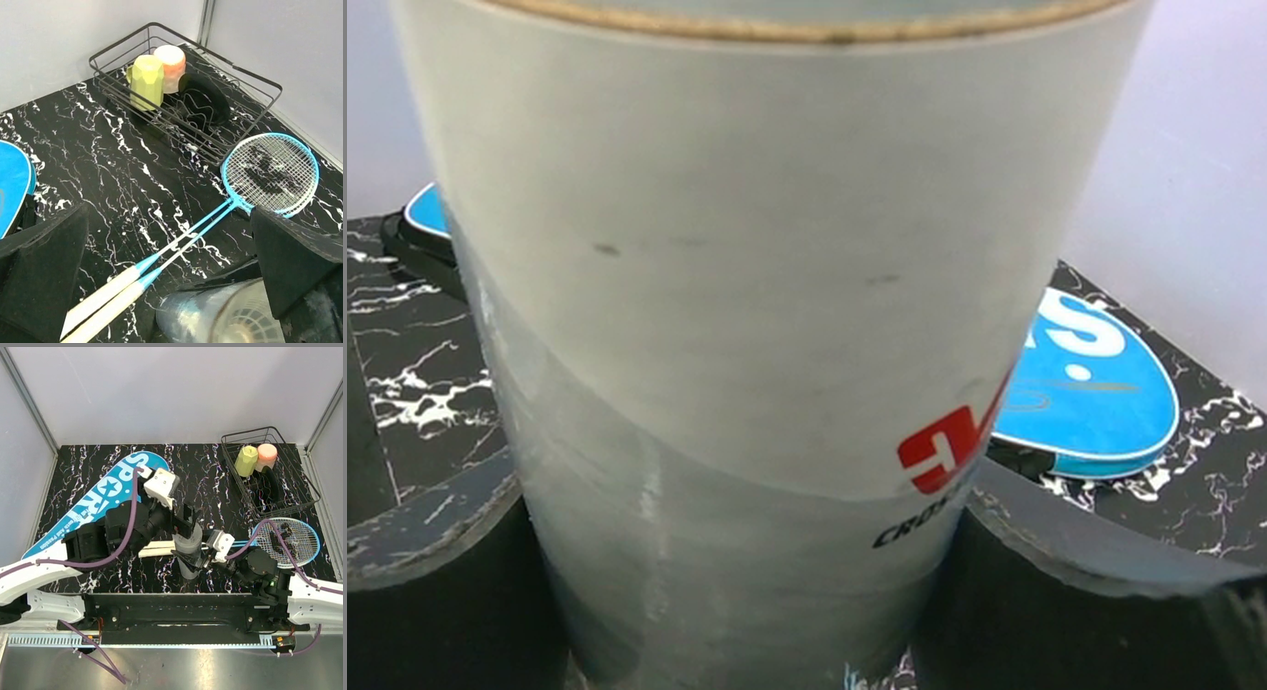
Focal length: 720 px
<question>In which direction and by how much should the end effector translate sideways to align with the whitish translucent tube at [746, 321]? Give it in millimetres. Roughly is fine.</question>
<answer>1mm right.</answer>
